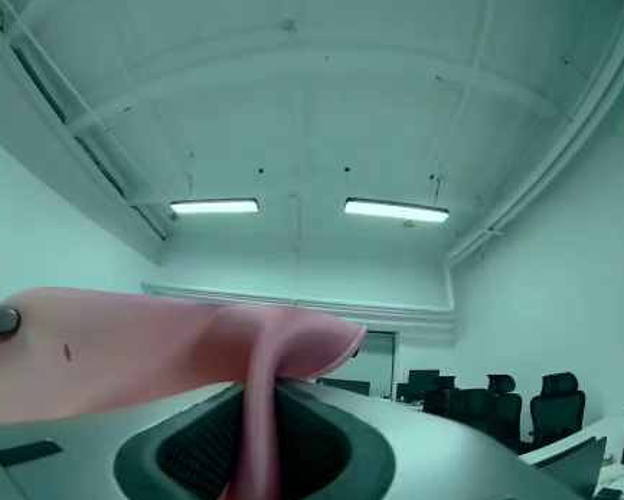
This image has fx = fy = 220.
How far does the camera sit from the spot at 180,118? 2.01 meters
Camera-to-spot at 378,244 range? 3.90 meters
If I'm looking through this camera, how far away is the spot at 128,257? 2.84 meters
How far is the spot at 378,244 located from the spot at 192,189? 3.21 meters
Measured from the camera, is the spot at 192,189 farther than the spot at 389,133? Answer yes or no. Yes
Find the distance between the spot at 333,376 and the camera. 3.23 meters
